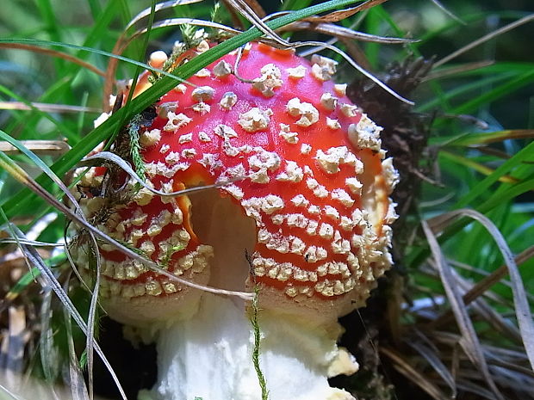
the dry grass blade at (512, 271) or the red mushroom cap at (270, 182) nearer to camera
The red mushroom cap.

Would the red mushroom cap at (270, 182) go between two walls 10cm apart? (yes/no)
Yes.

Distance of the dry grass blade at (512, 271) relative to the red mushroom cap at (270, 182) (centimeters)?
7cm.

